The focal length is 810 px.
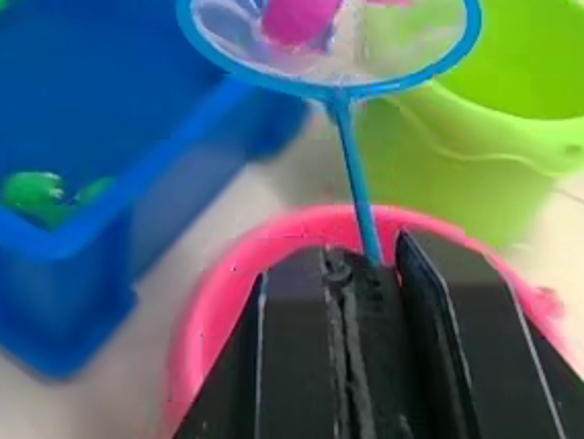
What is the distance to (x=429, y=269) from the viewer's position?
0.253ft

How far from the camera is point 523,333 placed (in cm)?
6.8

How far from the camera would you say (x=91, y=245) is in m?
0.267

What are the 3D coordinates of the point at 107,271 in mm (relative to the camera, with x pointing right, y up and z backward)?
(-67, -19, -296)

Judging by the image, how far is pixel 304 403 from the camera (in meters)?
0.061

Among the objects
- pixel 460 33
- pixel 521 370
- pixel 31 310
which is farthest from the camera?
pixel 31 310

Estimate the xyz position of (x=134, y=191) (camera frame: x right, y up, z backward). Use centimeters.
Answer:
(-5.3, 0.9, -27.6)

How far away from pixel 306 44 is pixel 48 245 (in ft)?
0.368

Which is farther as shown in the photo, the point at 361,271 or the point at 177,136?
the point at 177,136

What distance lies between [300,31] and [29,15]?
0.243 metres

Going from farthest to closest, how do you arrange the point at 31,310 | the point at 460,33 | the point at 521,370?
the point at 31,310 > the point at 460,33 > the point at 521,370

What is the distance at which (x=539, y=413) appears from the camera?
0.201ft

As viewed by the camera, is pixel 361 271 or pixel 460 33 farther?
pixel 460 33

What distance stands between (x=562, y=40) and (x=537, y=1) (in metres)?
0.022

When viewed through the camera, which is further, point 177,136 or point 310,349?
point 177,136

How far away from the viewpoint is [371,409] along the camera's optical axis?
6.4cm

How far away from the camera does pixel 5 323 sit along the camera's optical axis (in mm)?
307

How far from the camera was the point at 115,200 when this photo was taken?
27.4 centimetres

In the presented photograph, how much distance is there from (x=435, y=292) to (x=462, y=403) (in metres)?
0.014

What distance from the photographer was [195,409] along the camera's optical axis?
6.5 cm

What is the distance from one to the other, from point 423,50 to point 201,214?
0.176 m

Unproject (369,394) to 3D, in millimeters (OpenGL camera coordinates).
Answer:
(6, -14, -66)

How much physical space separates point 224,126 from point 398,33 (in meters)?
0.122
